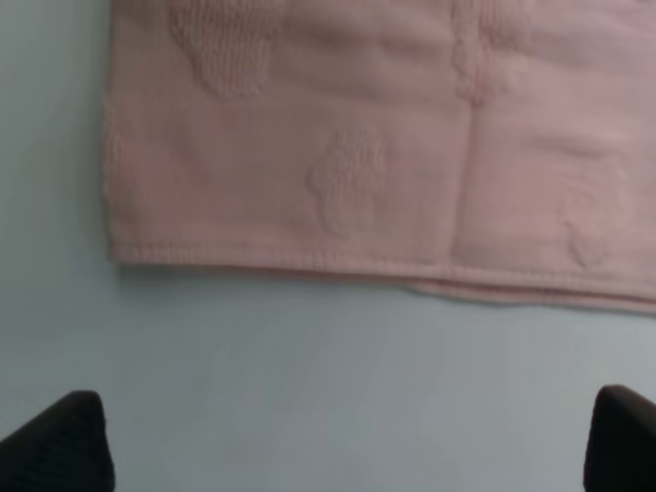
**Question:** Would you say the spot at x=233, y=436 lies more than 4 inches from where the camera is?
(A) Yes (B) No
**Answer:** (A) Yes

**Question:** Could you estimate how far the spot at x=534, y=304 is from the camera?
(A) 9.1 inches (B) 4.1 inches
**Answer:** (A) 9.1 inches

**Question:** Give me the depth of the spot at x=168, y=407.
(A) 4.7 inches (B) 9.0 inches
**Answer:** (B) 9.0 inches

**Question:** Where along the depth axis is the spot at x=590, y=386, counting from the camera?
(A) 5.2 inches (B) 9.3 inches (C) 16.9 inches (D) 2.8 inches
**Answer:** (B) 9.3 inches

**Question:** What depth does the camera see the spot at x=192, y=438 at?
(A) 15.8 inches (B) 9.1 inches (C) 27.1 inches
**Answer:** (B) 9.1 inches

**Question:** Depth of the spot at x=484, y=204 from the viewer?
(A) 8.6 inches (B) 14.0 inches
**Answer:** (A) 8.6 inches

